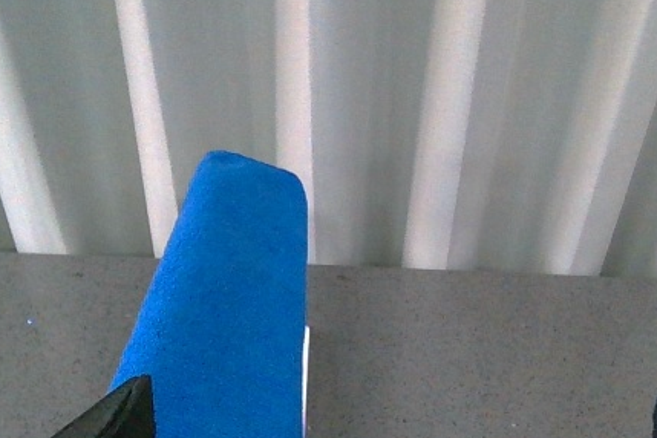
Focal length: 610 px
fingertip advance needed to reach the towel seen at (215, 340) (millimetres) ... 160
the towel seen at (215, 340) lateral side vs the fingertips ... left
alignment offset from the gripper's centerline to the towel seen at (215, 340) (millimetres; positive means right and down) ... -69, 105
